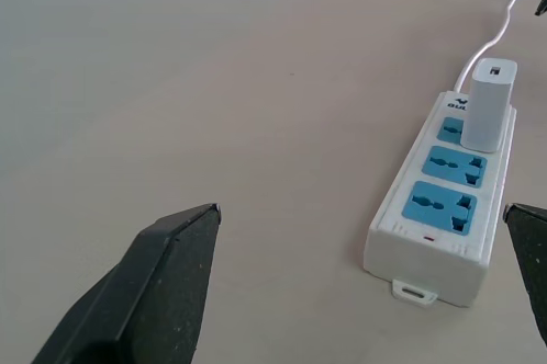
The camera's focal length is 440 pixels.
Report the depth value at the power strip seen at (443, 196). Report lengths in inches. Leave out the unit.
8.8

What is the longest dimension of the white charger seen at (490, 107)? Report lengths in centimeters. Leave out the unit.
5.5

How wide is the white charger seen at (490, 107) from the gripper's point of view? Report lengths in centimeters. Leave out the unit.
2.3

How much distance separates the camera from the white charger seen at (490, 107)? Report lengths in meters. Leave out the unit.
0.244

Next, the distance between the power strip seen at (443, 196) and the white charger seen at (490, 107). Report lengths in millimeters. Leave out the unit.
63

